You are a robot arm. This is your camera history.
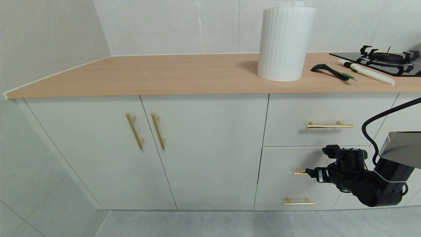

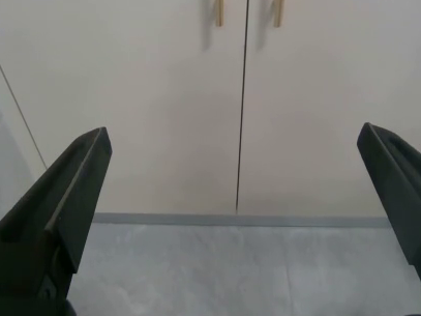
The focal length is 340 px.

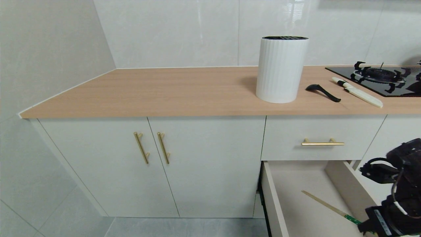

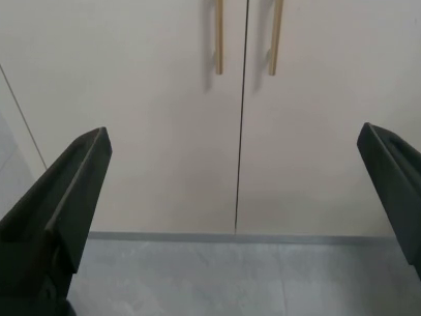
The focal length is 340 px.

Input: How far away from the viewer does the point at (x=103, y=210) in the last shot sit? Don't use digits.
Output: Seven hundred eighty-seven millimetres.
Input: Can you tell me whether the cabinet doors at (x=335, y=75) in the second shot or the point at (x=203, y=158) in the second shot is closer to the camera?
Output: The cabinet doors at (x=335, y=75) in the second shot.
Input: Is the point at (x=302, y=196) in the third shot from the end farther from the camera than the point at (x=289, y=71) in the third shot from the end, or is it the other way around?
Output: The point at (x=302, y=196) in the third shot from the end.
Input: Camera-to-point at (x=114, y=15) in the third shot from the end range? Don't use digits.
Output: Four hundred eighty-five millimetres.
